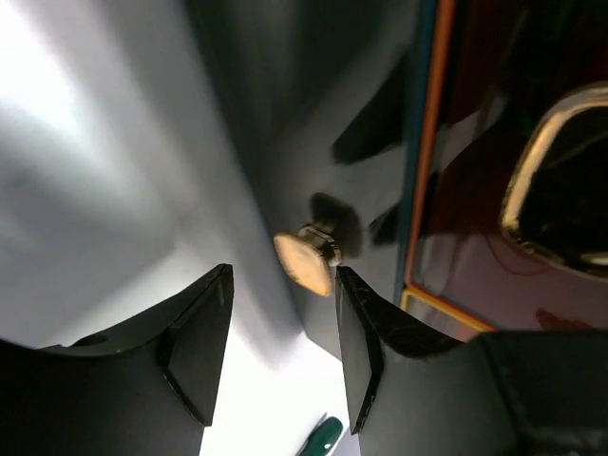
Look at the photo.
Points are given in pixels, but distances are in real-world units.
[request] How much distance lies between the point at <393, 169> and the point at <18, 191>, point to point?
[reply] From the point at <393, 169> to the point at <18, 191> it is 10.3cm.
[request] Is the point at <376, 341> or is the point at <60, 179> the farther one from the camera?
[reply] Of the point at <376, 341> and the point at <60, 179>, the one with the larger depth is the point at <60, 179>.
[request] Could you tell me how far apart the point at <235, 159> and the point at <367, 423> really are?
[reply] The distance of the point at <235, 159> from the point at <367, 423> is about 11.8cm.
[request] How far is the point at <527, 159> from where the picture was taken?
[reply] From the lens, the point at <527, 159> is about 6.6cm away.
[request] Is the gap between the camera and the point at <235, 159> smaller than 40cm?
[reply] yes
